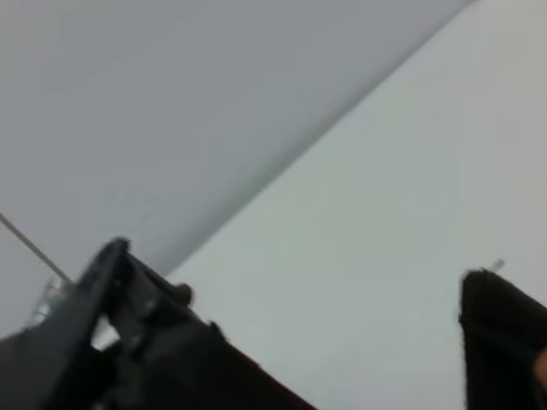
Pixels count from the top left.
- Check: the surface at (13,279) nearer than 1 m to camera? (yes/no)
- yes
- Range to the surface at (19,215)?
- about 702 mm
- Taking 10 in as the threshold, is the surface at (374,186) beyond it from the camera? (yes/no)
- yes
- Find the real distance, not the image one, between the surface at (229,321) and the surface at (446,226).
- about 159 mm
